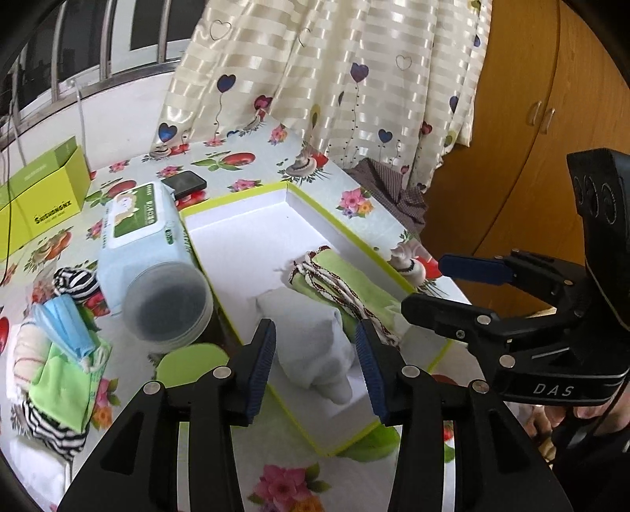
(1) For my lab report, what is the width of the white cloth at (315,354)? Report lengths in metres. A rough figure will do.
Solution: about 0.05 m
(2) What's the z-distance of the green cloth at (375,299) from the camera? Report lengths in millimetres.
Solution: about 200 mm
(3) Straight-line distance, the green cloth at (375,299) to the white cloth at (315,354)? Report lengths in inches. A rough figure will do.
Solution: about 3 in
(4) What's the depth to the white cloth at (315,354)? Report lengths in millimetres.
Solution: about 147 mm
